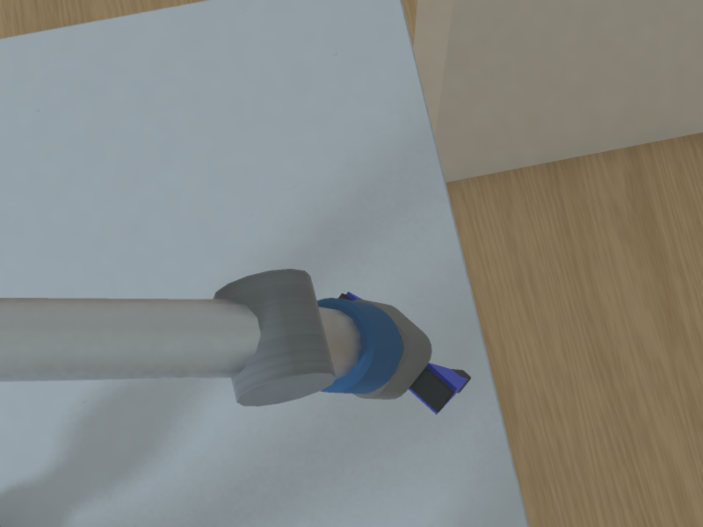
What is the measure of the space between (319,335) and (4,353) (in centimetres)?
16.2

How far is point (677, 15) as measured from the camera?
188.3cm

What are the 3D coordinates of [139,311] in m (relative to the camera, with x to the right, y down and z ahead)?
(-0.103, 0.023, 0.774)

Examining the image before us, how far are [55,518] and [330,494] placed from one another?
237mm

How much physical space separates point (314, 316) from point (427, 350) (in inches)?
6.03

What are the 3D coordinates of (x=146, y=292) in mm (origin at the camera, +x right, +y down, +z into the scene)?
(-184, 26, 1425)

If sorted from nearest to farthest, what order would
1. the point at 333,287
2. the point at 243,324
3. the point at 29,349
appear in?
the point at 29,349 < the point at 243,324 < the point at 333,287

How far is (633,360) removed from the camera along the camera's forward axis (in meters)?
2.192

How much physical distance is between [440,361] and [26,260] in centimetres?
38.4

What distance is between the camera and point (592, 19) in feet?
6.055

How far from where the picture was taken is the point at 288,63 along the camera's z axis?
1494 mm

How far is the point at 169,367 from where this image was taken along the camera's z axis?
30.71 inches

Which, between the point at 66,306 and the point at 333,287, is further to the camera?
the point at 333,287

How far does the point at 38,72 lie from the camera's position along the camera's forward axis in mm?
1491

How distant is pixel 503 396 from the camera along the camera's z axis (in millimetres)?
2176

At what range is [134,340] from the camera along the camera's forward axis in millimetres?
766

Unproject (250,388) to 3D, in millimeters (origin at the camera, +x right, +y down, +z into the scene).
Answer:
(-50, 63, 796)

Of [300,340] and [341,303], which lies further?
[341,303]

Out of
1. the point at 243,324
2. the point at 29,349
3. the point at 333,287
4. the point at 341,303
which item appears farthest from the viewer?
the point at 333,287

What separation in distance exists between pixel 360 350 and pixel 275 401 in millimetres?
69

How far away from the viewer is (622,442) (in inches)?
84.93

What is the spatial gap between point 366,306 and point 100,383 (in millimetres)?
550

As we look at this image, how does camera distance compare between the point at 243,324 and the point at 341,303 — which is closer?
the point at 243,324
